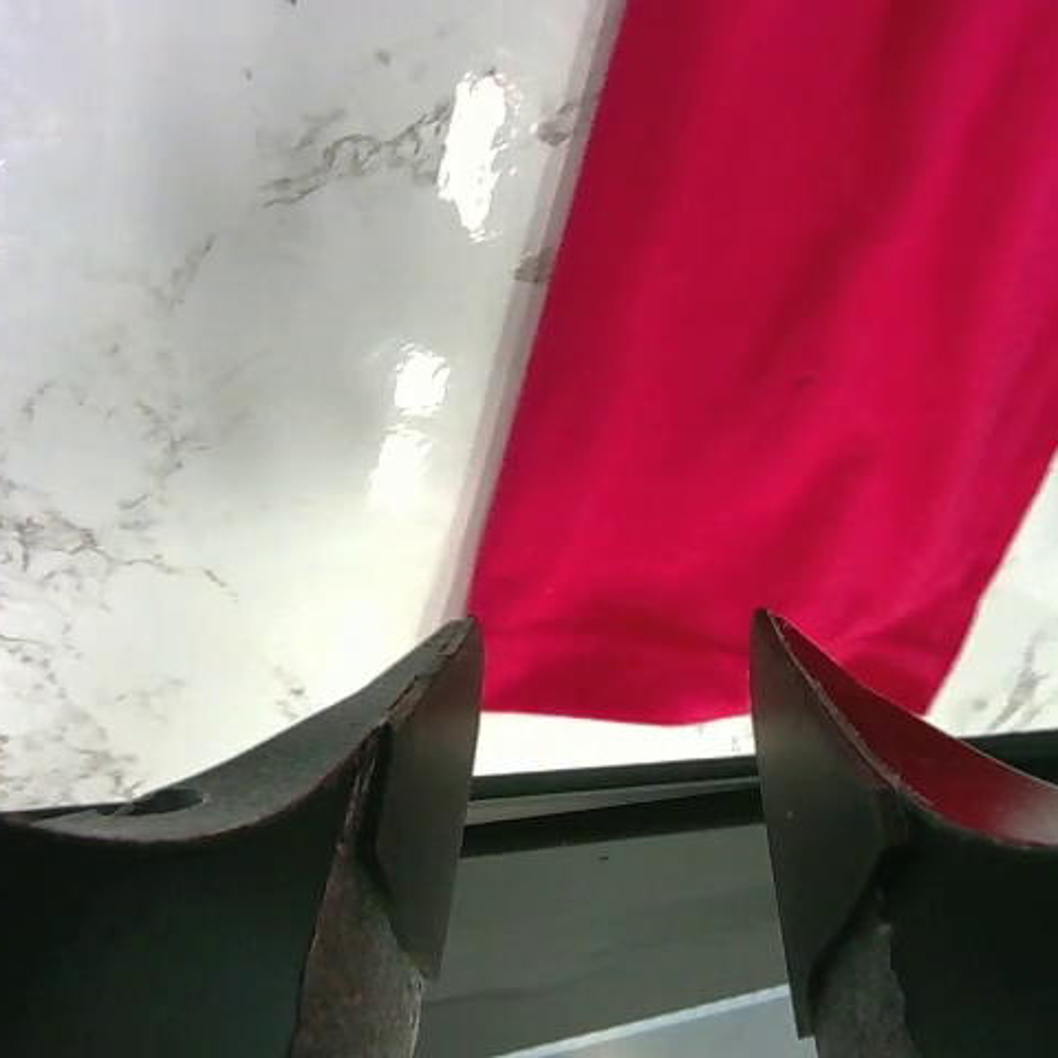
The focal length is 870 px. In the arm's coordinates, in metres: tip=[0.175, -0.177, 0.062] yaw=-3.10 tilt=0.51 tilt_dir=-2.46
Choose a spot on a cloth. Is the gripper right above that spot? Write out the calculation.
Cloth: at (876, 230)
Where the gripper would land: (522, 507)
Gap right in the picture ≈ 0.082 m
Gap up in the picture ≈ 0.051 m
Picture right, in the arm's axes = (cos(yaw), sin(yaw)) = (cos(-3.10), sin(-3.10)) = (-0.999, -0.042)
Picture up, in the arm's axes = (-sin(yaw), cos(yaw)) = (0.042, -0.999)
Move = gap right × picture right + gap up × picture up = 0.082 × (-0.999, -0.042) + 0.051 × (0.042, -0.999) = (-0.080, -0.054) m
New position = tip + move = (0.175, -0.177) + (-0.080, -0.054) = (0.095, -0.231) m
Distance to move = √((-0.080)² + (-0.054)²) = 0.097 m
Lined up (within 0.02 m)? 0.097 ≥ 0.02, so no
